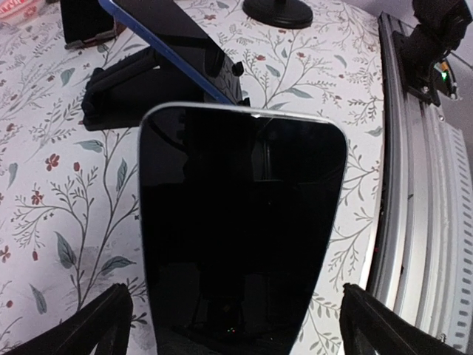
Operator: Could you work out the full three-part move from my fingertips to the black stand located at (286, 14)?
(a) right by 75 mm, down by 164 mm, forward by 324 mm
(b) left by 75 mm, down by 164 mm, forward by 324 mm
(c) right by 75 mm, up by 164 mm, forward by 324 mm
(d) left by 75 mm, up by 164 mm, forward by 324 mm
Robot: c
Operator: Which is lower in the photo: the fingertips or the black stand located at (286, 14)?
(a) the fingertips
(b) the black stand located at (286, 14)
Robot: a
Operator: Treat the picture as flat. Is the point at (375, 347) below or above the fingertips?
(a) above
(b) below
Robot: b
